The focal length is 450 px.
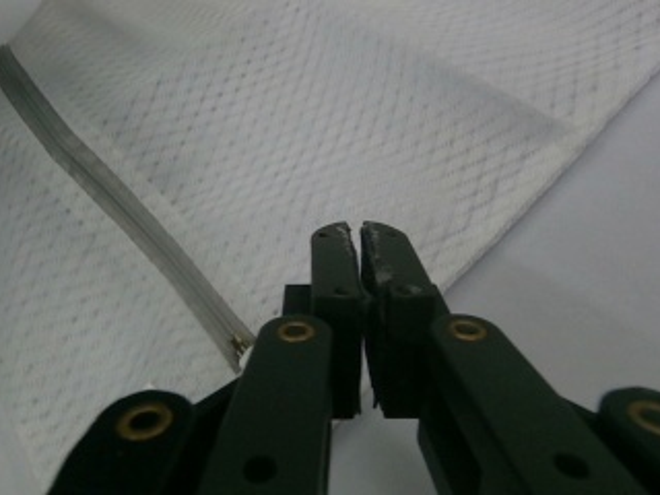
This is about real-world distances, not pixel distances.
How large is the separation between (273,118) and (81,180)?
94mm

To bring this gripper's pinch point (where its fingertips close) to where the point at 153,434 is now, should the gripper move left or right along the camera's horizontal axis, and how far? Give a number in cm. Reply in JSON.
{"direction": "left", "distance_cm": 3.0}

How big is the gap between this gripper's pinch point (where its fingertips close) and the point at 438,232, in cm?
5.1

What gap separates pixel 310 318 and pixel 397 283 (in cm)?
1.6

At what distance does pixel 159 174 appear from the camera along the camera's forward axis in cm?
19.8

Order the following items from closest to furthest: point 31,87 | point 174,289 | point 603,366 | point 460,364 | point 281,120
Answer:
point 460,364 → point 603,366 → point 174,289 → point 281,120 → point 31,87

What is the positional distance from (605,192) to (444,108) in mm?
65

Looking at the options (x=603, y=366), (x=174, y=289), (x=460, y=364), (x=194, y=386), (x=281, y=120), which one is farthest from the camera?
(x=281, y=120)

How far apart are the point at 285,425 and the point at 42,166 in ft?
0.724

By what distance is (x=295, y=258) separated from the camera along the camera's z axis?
0.163 metres

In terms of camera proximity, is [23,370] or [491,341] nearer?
[491,341]

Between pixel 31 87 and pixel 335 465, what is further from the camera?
pixel 31 87

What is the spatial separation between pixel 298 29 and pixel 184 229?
114 mm

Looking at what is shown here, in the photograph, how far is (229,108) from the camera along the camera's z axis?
205mm

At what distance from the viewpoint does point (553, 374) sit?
0.412 ft

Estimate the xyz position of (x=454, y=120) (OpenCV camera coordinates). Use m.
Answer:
(0.048, -0.049, 0.171)

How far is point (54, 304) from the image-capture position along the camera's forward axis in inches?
7.17

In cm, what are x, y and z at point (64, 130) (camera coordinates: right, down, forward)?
(-13.3, -5.8, 22.3)

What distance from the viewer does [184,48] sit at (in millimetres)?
234

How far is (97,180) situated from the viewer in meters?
0.204

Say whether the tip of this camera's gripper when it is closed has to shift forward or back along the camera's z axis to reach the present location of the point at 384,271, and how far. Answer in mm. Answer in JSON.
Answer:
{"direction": "back", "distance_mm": 31}

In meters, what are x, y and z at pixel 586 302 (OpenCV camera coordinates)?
(0.076, 0.016, 0.132)

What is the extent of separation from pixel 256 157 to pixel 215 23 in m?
0.099

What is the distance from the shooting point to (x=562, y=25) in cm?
17.9

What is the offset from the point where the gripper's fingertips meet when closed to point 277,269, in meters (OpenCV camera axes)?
(-0.028, 0.001, 0.050)

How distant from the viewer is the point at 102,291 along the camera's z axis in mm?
178

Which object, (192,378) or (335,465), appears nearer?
(335,465)
